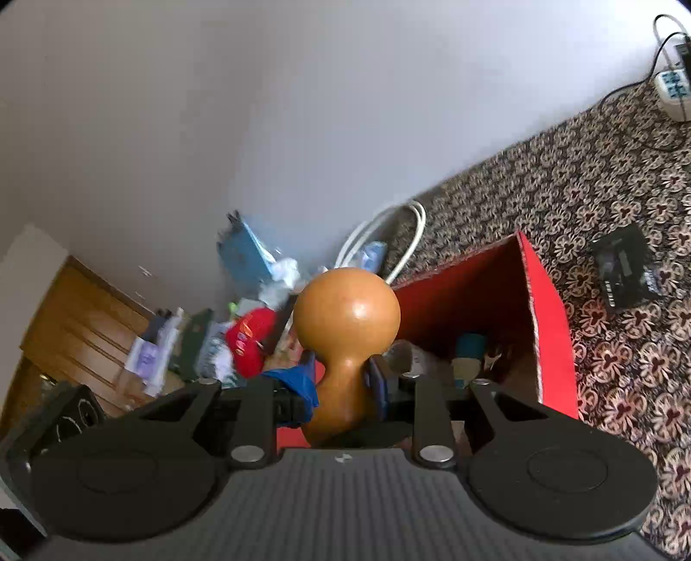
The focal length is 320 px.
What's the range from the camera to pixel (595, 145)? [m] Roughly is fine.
0.32 m.
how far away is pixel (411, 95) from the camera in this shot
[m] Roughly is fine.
0.48 m.
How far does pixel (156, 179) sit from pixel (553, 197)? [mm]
1025 mm.
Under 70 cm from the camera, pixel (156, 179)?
No.
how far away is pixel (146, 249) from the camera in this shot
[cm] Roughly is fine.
127 cm.
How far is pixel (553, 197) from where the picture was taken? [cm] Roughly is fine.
35 cm.
